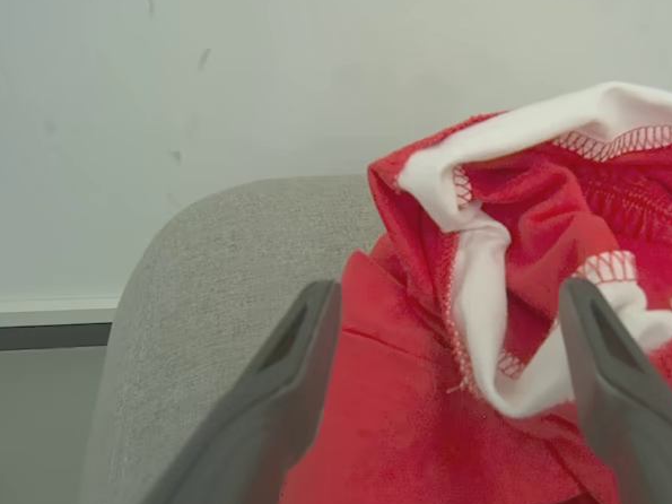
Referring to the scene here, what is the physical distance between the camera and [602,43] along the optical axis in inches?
16.39

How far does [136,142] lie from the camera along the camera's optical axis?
1.657 ft

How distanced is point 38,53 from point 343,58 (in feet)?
0.712

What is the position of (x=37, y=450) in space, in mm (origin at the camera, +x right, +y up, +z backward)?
(-270, -183, -570)

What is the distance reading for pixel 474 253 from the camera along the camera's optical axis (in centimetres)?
13.0

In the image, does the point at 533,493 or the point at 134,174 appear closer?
the point at 533,493

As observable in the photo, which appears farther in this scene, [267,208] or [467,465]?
[267,208]

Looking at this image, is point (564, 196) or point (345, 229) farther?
point (345, 229)

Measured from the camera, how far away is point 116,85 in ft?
1.547

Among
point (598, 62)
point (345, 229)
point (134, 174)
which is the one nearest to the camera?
point (345, 229)

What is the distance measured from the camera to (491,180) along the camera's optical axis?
136mm

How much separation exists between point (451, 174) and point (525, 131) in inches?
0.82

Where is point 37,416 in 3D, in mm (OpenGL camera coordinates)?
(-279, -158, -594)

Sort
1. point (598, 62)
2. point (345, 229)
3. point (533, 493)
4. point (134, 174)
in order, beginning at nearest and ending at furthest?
1. point (533, 493)
2. point (345, 229)
3. point (598, 62)
4. point (134, 174)

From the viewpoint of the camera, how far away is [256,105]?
0.475 metres

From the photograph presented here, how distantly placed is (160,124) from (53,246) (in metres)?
0.178

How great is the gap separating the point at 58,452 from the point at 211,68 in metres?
0.380

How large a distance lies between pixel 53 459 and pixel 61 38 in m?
0.366

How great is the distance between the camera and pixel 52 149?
51.2 cm

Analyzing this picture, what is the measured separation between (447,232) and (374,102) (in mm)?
352

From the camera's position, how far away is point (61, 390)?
614 millimetres

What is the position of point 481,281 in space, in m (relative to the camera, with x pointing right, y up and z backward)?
(0.034, -0.007, -0.129)

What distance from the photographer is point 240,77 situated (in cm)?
46.0
